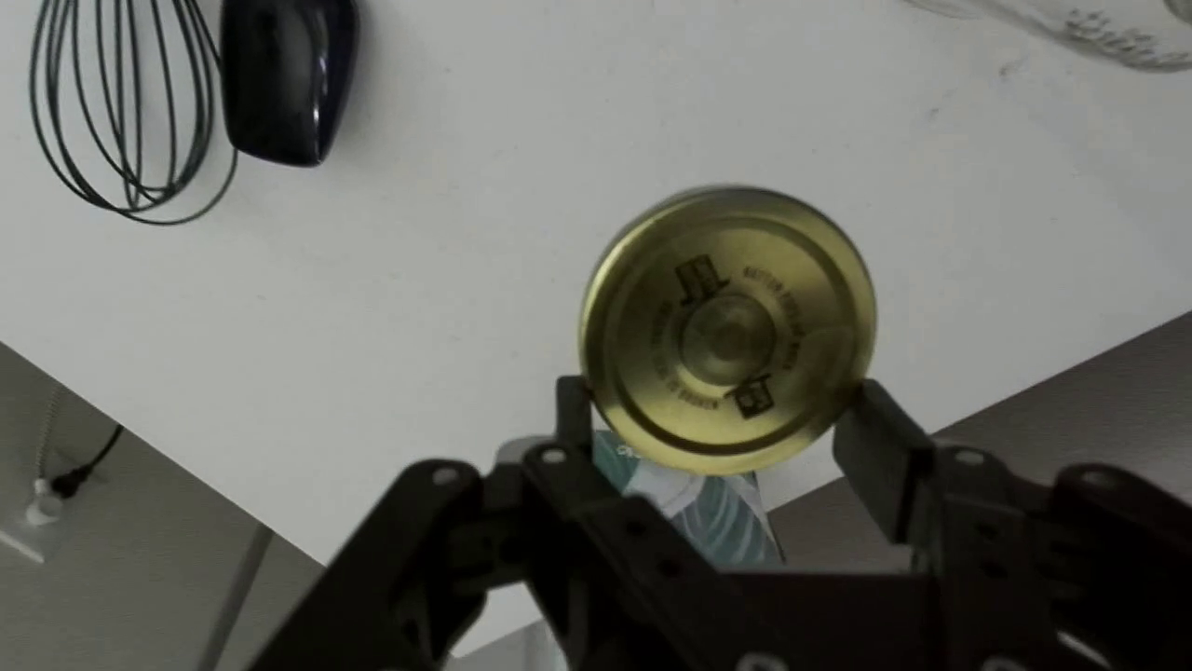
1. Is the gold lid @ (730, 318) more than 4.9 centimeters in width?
yes
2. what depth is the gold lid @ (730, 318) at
about 152 millimeters
